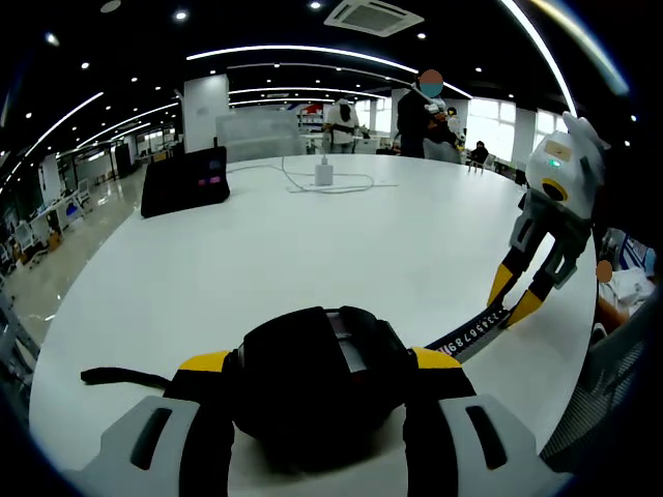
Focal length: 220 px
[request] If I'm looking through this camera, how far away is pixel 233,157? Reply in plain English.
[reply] Maybe 96.5 cm.
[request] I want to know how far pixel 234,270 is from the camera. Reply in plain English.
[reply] About 25.0 cm.
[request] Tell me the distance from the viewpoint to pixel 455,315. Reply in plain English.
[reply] 19.3 cm or so.
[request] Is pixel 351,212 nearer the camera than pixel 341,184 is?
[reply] Yes
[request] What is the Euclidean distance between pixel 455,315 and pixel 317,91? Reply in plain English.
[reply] Approximately 685.2 cm.
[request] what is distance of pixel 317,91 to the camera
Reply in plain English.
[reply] Pixel 317,91 sits about 514.7 cm away.
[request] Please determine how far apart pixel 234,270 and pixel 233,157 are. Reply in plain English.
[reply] roughly 94.1 cm
